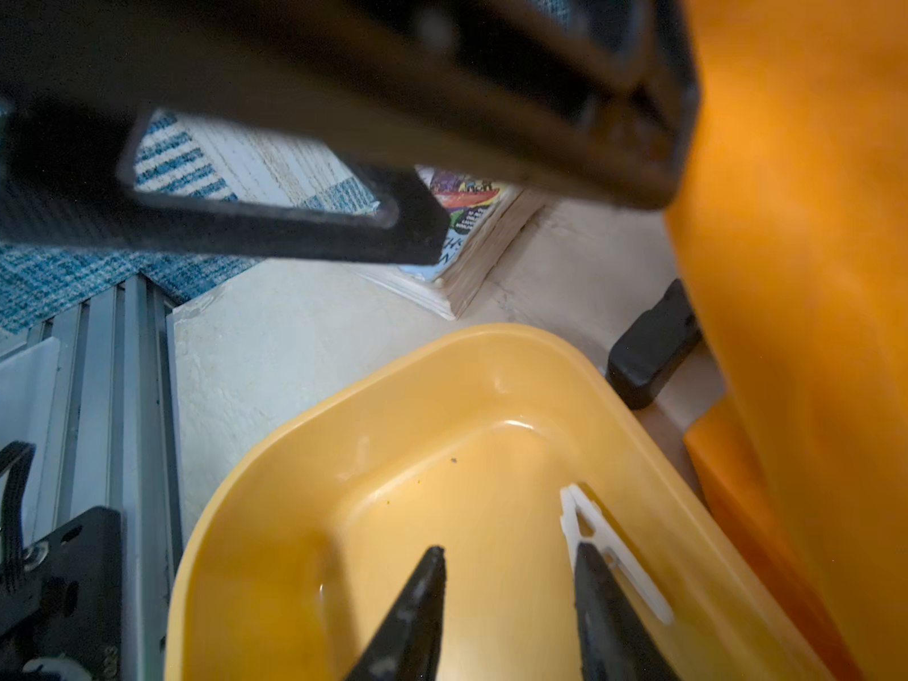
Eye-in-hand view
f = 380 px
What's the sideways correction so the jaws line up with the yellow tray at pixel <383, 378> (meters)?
Looks like 0.057 meters left.
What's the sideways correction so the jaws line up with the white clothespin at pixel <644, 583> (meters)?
Looks like 0.054 meters right.
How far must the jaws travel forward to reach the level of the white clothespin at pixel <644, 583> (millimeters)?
Approximately 34 millimeters.
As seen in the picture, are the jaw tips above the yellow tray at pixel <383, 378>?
No.
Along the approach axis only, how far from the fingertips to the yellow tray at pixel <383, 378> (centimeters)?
The yellow tray at pixel <383, 378> is 8.3 centimeters ahead.
